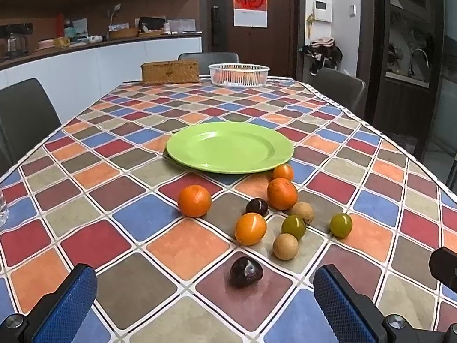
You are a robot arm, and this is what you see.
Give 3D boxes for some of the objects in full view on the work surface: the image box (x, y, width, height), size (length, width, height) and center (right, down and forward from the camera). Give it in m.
1. dark purple plum: [230, 256, 33, 32]; [0.026, 0.020, 0.022]; [0.016, 0.092, 0.222] m
2. orange fruit: [235, 213, 32, 33]; [0.031, 0.024, 0.027]; [0.023, 0.064, 0.268] m

